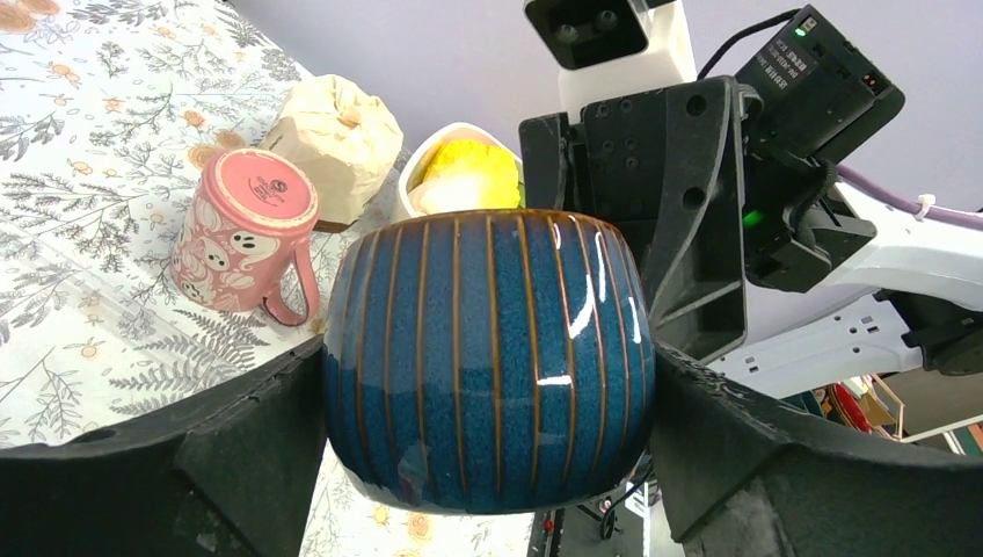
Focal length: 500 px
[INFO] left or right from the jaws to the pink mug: left
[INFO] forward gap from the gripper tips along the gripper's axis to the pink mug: 177 mm
